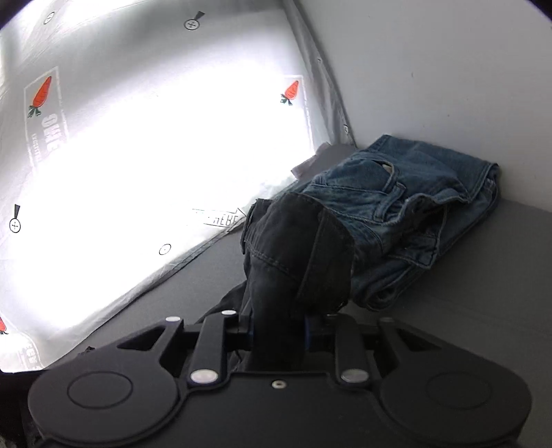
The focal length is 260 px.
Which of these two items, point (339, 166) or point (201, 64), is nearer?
point (339, 166)

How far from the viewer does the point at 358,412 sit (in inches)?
1.69

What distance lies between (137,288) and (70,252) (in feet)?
0.54

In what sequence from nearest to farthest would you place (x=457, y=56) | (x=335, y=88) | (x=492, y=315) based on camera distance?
1. (x=492, y=315)
2. (x=457, y=56)
3. (x=335, y=88)

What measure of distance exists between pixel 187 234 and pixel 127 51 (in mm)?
388

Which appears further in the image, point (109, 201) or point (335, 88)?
point (335, 88)

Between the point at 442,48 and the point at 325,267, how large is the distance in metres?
0.39

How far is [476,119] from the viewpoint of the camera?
26.6 centimetres

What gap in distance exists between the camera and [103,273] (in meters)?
0.42

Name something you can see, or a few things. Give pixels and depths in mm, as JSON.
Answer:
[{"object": "bare white wall", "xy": [449, 86], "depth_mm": 275}]

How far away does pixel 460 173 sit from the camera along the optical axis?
300 mm

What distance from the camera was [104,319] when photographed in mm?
413

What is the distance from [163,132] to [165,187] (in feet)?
0.34

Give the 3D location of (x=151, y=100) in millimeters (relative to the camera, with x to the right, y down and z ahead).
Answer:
(-229, -243, 354)

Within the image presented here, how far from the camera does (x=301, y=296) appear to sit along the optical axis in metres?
0.10

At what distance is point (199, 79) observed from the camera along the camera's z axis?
388 millimetres

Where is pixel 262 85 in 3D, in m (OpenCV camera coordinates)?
(-0.043, -0.322, 0.462)

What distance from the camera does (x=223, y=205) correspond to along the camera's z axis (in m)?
0.52
